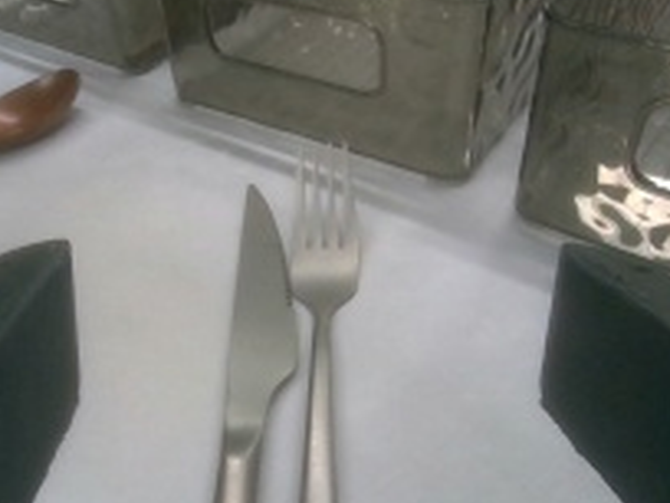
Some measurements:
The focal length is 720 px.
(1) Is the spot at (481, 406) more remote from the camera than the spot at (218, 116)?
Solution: Nope
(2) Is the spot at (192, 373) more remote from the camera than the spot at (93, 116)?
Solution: Nope
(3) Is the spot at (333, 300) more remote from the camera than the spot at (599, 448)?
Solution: Yep
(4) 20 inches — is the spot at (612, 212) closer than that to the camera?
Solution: Yep
